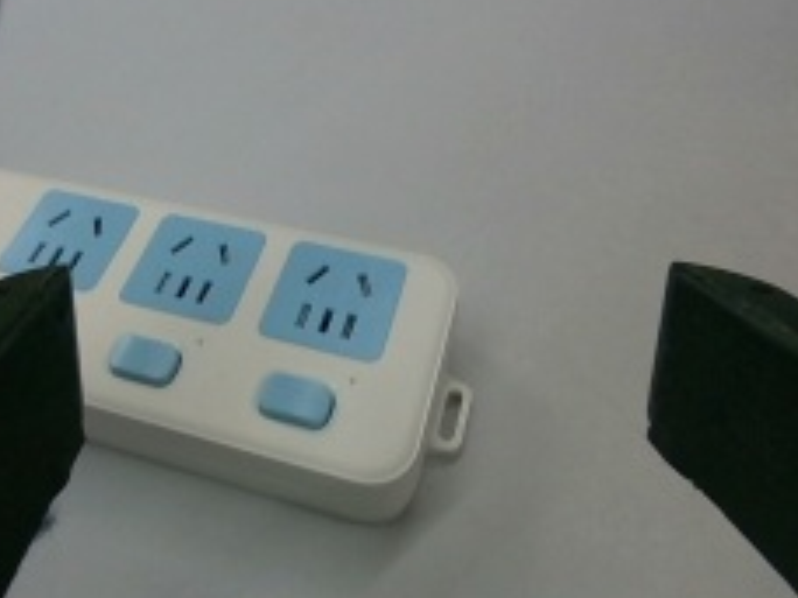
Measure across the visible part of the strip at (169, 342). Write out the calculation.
Physical size: about 7.3 cm
Opposite edges: (136, 453), (210, 212)
Size in the image = sqrt((210 - 136)^2 + (453 - 212)^2) = 252 px
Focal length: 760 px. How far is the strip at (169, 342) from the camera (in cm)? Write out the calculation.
Depth = focal length * physical size / size in the image = 760 * 7.3 / 252 = 22.0 cm
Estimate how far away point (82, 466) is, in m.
0.216
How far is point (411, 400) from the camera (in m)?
0.192
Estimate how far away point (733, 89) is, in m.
0.303
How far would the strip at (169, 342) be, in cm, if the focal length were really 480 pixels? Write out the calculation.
Depth = focal length * physical size / size in the image = 480 * 7.3 / 252 = 13.9 cm
